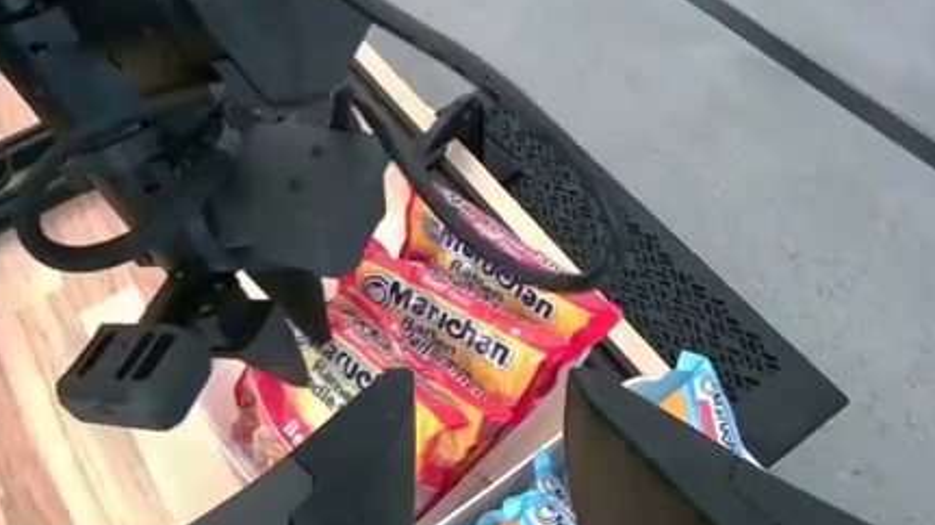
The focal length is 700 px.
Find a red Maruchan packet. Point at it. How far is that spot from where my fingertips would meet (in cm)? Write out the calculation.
Where the fingertips would meet: pixel (495, 398), depth: about 10.9 cm
Red Maruchan packet: pixel (495, 352), depth: about 38.0 cm
Ahead = object depth - fingertip depth = 38.0 - 10.9 = 27.1 cm
Right of the fingertips: about 2.7 cm
Down from the fingertips: about 2.1 cm
Straight-line distance = sqrt(ahead^2 + right^2 + down^2) = sqrt(27.1^2 + 2.7^2 + 2.1^2) = 27.3 cm
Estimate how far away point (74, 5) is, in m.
0.20
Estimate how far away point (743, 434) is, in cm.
71.1
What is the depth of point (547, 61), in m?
1.75
